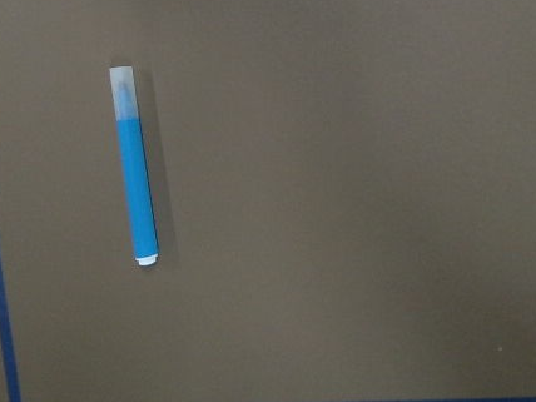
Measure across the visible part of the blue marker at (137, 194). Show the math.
Physical span ≈ 13.3 cm
Opposite edges: (119, 66), (148, 266)
Span in pixels = √((148 - 119)² + (266 - 66)²) = 202 px
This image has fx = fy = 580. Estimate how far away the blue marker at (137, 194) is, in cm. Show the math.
Distance = focal length × physical span / span in pixels = 580 × 13.3 / 202 = 38.2 cm
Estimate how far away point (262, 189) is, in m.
0.37
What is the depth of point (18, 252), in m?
0.41
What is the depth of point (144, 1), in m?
0.39
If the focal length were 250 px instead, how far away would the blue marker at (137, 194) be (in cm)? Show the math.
Distance = focal length × physical span / span in pixels = 250 × 13.3 / 202 = 16.5 cm
